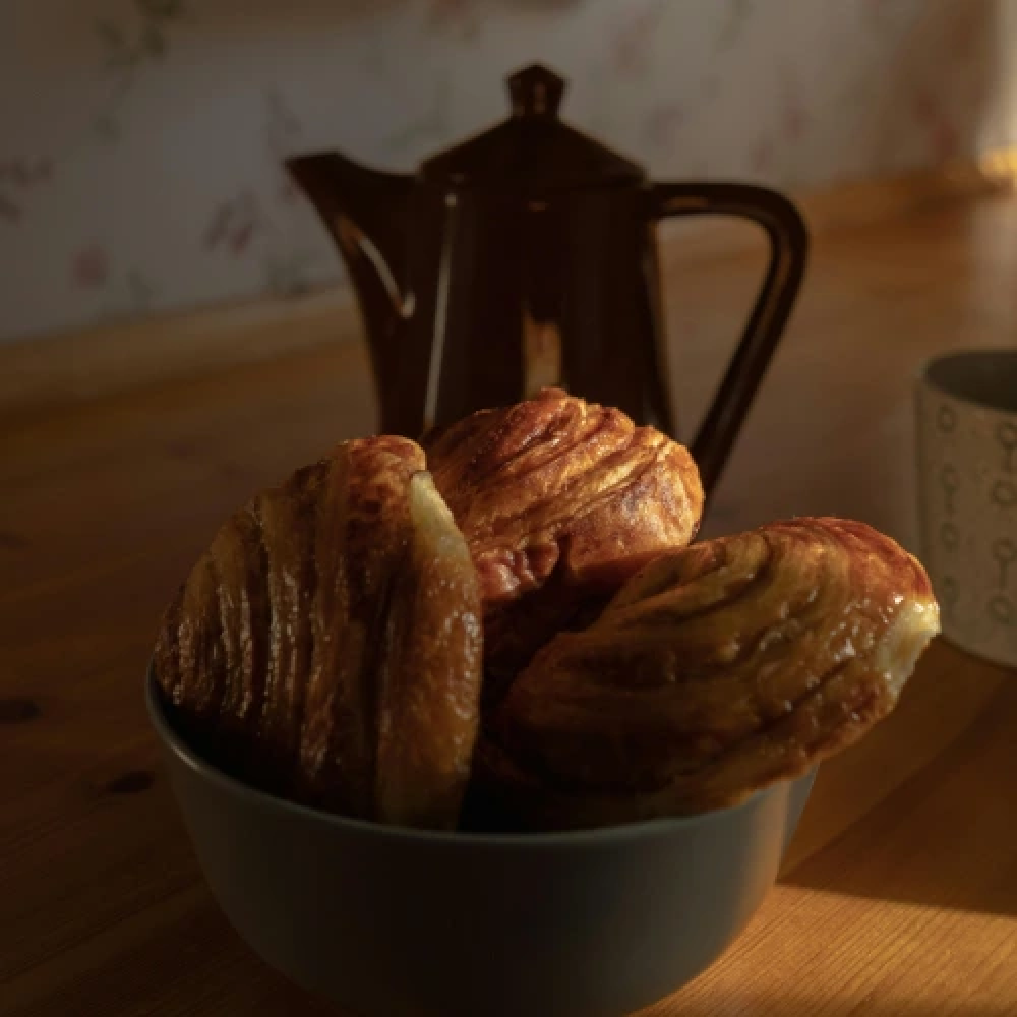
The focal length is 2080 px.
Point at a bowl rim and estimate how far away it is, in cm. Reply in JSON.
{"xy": [438, 839], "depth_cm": 48.7}
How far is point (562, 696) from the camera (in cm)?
51.7
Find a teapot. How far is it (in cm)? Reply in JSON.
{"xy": [535, 273], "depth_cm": 78.0}
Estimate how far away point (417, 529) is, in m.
0.52
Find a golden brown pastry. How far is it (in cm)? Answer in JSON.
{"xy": [710, 678], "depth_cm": 50.5}
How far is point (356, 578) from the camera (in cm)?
51.4
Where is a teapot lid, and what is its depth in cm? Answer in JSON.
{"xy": [531, 147], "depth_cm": 79.1}
